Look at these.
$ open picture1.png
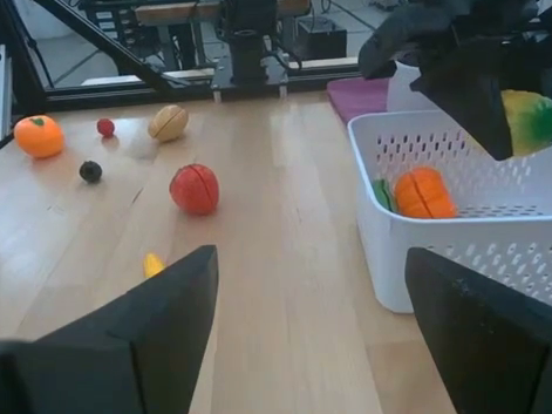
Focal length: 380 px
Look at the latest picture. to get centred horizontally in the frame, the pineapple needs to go left.
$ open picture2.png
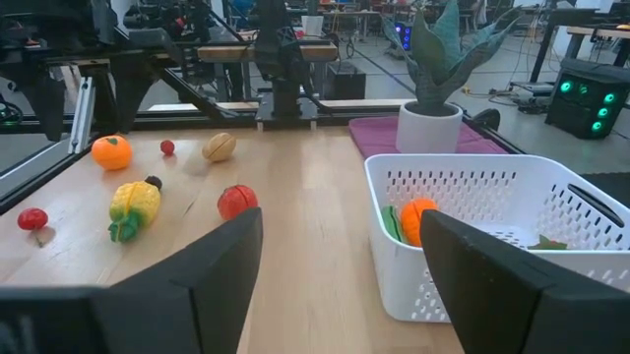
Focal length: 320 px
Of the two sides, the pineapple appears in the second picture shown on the left.
